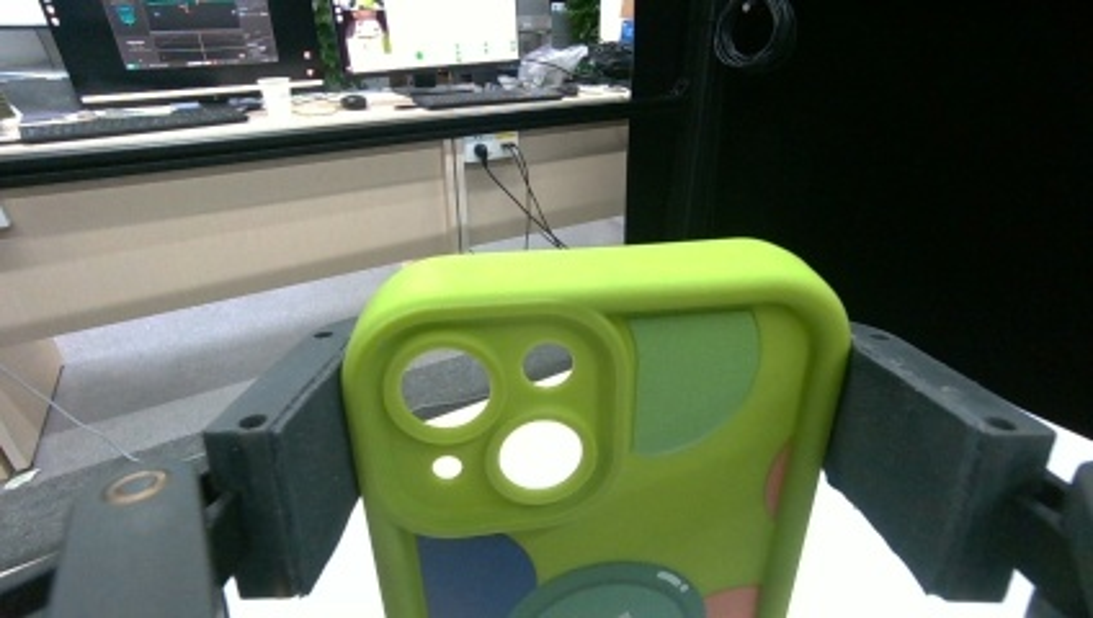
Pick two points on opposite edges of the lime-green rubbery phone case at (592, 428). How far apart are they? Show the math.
True size ≈ 7.2 cm
Opposite edges: (351, 428), (828, 428)
Size in the image = 828 - 351 = 477 px
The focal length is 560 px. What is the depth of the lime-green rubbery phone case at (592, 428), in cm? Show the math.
Depth = focal length · true size / size in the image = 560 · 7.2 / 477 = 8.5 cm
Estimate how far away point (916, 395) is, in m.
0.069
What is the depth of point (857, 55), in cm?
106.4
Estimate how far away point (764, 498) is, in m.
0.089
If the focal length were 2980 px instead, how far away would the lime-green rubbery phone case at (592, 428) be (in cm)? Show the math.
Depth = focal length · true size / size in the image = 2980 · 7.2 / 477 = 45.0 cm
